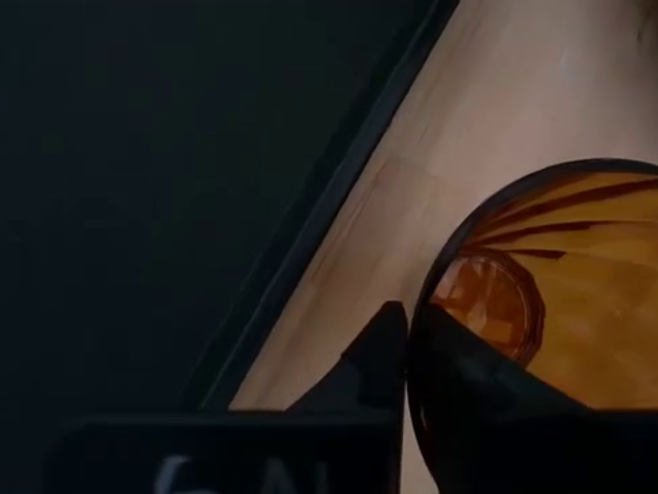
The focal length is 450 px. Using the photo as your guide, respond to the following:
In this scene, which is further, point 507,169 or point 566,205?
point 507,169

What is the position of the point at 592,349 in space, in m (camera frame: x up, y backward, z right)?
(-0.029, -0.117, 0.074)

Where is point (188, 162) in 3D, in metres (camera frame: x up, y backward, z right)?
(0.037, -0.202, -0.061)

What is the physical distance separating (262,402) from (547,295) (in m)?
0.127

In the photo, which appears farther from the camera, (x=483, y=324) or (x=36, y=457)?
(x=36, y=457)

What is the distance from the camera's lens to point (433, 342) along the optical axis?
8.2 cm

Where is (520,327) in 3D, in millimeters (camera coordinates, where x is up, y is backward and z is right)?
(-25, -131, 59)

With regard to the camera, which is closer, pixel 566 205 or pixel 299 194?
pixel 566 205

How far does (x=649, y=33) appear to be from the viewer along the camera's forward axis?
0.200m

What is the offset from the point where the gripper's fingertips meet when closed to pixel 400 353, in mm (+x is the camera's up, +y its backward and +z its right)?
(1, 30, -8)

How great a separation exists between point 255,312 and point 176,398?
0.164 feet

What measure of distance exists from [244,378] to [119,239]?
0.081 m

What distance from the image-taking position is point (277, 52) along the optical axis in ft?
0.671

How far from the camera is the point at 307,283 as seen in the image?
0.646ft

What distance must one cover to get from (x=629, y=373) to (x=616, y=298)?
0.80 inches

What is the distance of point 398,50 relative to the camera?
7.77 inches

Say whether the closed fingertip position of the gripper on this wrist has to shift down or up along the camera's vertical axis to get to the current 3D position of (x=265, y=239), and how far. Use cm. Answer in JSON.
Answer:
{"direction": "up", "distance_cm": 2.4}

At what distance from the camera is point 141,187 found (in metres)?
0.202

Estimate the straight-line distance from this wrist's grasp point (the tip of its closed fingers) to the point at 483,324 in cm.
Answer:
3.6

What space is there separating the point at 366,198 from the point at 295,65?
69mm

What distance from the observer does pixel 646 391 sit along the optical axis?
106mm

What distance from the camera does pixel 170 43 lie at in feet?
0.678

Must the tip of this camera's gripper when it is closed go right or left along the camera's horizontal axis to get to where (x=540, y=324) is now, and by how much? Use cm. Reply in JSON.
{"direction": "right", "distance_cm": 4.3}

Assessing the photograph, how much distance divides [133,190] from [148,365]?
0.076 m

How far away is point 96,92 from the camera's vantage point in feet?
0.676
